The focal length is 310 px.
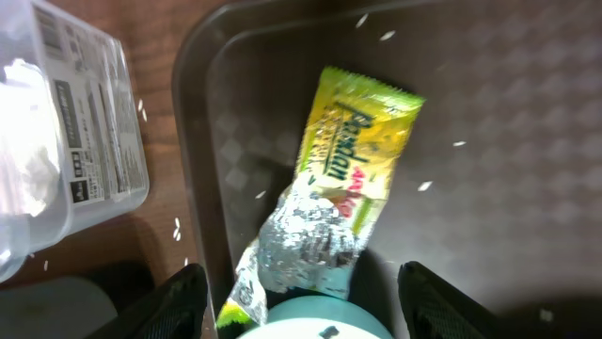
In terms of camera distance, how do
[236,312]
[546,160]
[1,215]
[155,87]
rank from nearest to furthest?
1. [1,215]
2. [236,312]
3. [546,160]
4. [155,87]

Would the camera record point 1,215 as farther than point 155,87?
No

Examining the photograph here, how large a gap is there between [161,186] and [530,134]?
0.221 m

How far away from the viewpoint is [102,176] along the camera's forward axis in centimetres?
15.4

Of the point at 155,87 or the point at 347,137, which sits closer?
the point at 347,137

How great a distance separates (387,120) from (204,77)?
111mm

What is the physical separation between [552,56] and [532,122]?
0.036 meters

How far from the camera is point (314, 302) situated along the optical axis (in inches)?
6.59

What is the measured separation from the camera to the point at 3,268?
10.8 centimetres

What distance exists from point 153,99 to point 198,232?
8.9 cm

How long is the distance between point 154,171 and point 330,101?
121 millimetres

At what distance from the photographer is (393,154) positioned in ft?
0.558

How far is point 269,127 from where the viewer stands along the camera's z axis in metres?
0.184

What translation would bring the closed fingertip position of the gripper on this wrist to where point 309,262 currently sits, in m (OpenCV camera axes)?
(0.005, 0.017, 0.072)

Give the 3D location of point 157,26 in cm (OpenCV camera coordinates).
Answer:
(-9.1, -8.9, 19.0)

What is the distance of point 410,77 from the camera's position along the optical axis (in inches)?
6.78

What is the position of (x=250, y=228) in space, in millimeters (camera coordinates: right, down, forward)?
(-33, 37, 191)

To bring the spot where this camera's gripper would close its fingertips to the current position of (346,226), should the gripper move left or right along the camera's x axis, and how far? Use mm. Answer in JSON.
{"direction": "right", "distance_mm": 24}

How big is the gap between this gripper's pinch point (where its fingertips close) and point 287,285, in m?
0.085

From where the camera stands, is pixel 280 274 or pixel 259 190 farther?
pixel 259 190

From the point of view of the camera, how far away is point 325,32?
6.92 inches

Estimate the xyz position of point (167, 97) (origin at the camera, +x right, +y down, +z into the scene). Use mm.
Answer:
(-85, -46, 192)

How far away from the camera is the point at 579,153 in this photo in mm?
165

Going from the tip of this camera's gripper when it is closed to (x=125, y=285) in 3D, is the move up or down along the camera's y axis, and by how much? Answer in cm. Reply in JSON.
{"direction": "down", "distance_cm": 3.5}

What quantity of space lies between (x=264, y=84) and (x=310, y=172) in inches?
2.38

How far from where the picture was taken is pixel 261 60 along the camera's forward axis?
181 millimetres

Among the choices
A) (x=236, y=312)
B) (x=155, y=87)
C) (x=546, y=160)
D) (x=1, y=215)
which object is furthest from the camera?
(x=155, y=87)
